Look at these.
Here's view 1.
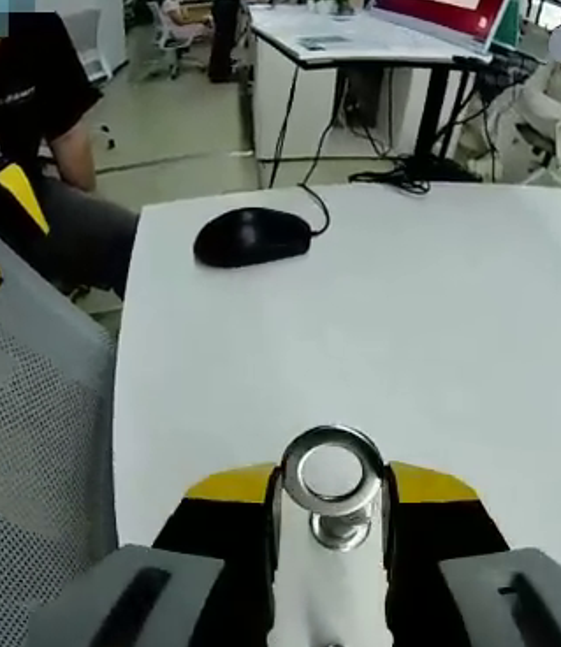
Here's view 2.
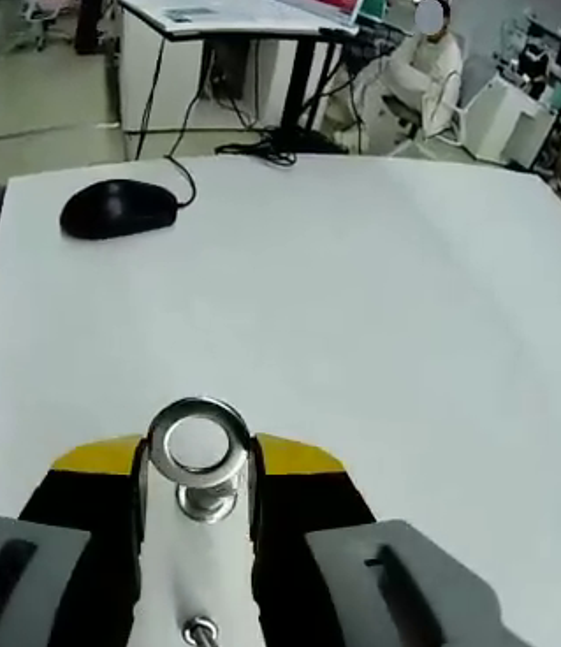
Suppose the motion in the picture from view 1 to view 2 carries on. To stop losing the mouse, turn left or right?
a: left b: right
a
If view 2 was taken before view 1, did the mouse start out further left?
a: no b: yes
b
